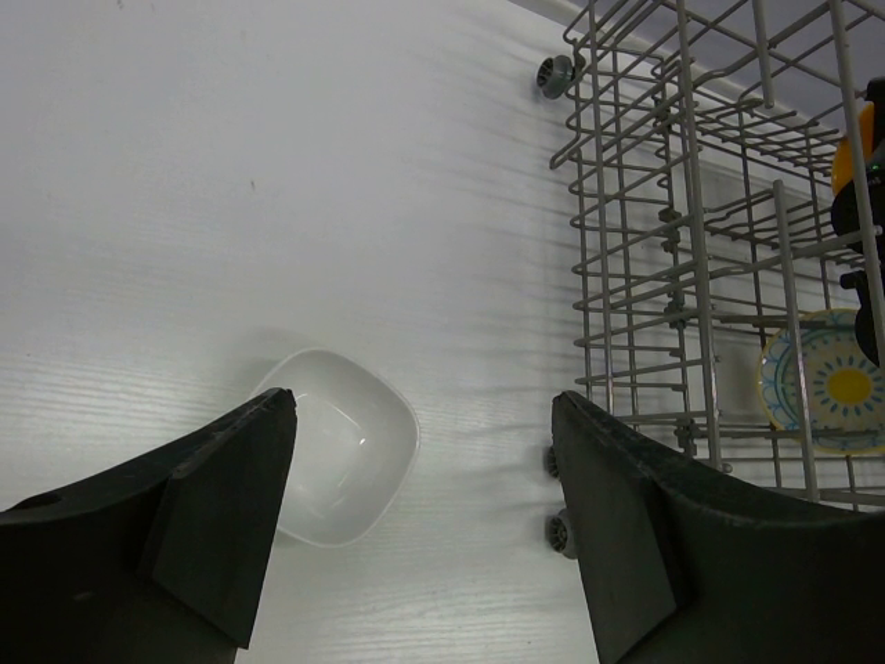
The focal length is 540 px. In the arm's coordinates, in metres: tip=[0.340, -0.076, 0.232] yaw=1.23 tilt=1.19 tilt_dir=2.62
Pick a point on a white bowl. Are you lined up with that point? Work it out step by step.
White bowl: pixel (357, 428)
Where the gripper would land if lowered straight down: (295, 448)
Offset right in the picture ≈ 0.038 m
Offset up in the picture ≈ 0.013 m
Picture right, in the arm's axes = (cos(yaw), sin(yaw)) = (cos(1.23), sin(1.23)) = (0.334, 0.942)
Picture up, in the arm's axes = (-sin(yaw), cos(yaw)) = (-0.942, 0.334)
Move = offset right · picture right + offset up · picture up = 0.038 · (0.334, 0.942) + 0.013 · (-0.942, 0.334) = (0.000, 0.040) m
Target = tip + move = (0.340, -0.076) + (0.000, 0.040) = (0.340, -0.036) m
Distance to move = √(0.000² + 0.040²) = 0.040 m
Lined up (within 0.02 m)? 0.040 ≥ 0.02, so no
